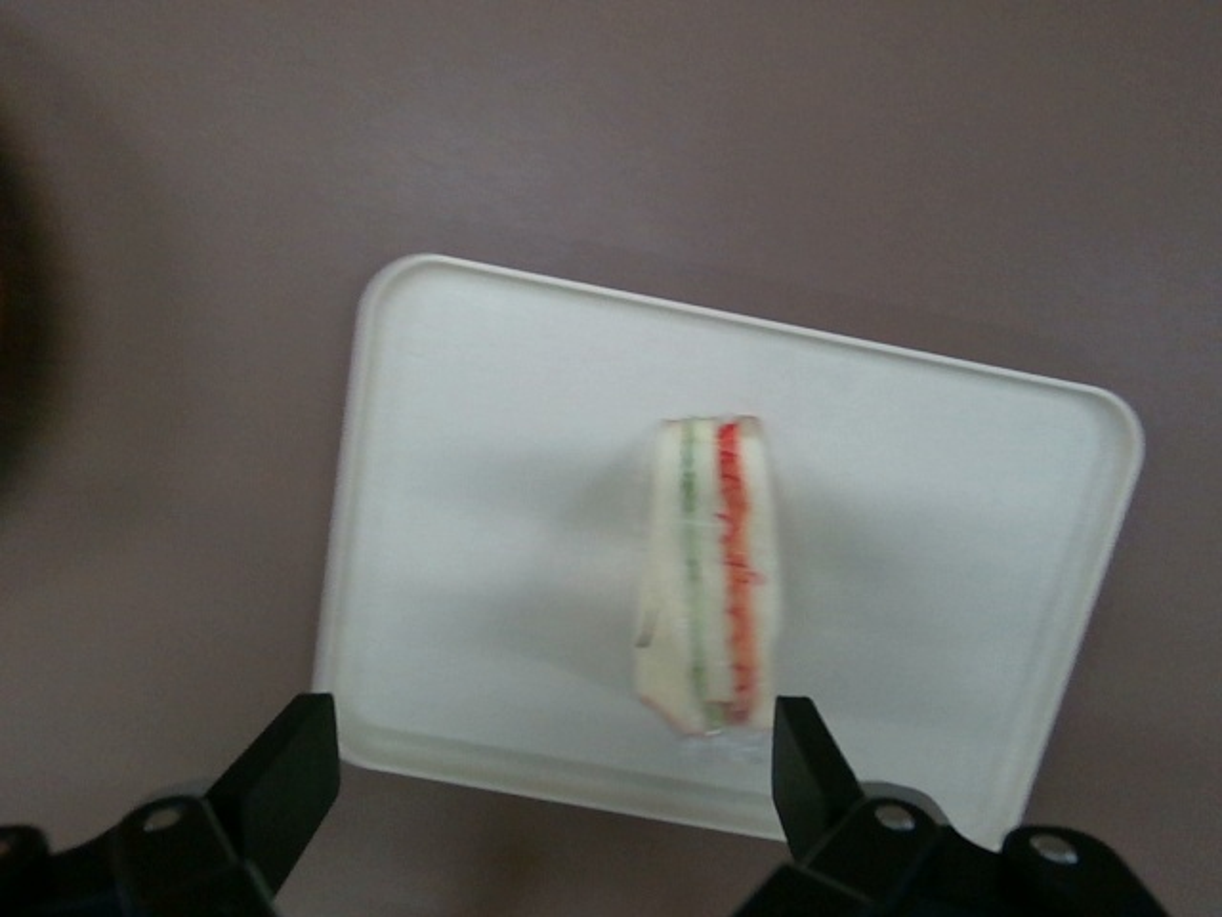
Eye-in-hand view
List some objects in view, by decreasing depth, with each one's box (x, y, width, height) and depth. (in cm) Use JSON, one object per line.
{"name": "white tray", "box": [315, 256, 827, 588], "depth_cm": 36.9}
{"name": "wrapped sandwich", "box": [634, 416, 147, 320], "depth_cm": 34.4}

